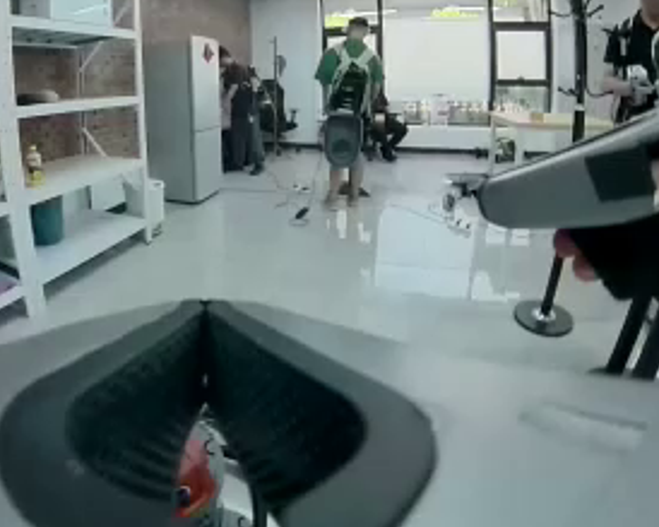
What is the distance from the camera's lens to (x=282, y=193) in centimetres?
340.7

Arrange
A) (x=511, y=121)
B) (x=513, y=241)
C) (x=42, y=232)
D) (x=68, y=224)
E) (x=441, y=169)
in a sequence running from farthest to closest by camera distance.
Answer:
(x=441, y=169) > (x=511, y=121) > (x=513, y=241) > (x=68, y=224) > (x=42, y=232)

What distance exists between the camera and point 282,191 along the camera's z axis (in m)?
3.491

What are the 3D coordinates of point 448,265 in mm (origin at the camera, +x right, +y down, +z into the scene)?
(703, 31, 2305)

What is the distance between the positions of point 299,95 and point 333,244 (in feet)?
11.360

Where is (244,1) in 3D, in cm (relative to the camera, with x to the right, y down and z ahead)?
(-102.7, -367.6, 417.6)

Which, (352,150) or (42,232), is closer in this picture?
(42,232)

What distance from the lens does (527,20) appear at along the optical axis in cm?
459.5

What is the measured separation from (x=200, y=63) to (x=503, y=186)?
9.743 feet

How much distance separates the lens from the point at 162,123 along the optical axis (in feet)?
8.610

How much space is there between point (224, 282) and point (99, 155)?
123.4cm

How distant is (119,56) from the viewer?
218.6 cm

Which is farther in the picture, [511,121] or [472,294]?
[511,121]

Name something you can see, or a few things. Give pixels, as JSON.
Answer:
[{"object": "red vacuum cleaner", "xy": [196, 480]}]

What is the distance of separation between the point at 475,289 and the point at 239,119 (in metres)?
2.868

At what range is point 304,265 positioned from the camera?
222.5cm

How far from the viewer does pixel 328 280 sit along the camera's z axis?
2.096 metres

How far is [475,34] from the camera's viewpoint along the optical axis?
15.470 feet
